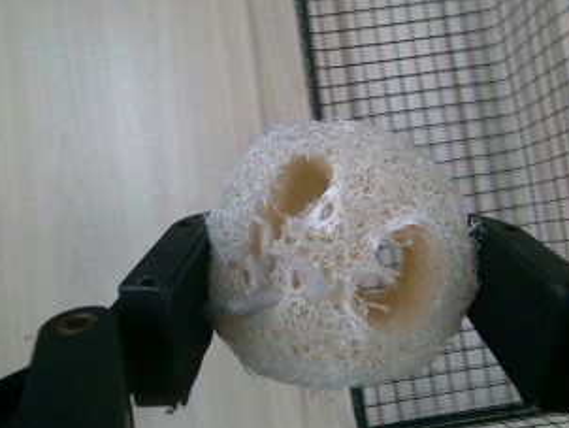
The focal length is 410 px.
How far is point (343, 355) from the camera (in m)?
0.073
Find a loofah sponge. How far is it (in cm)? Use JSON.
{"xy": [343, 285], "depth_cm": 7.3}
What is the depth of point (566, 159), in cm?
28.8
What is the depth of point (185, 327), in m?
0.071
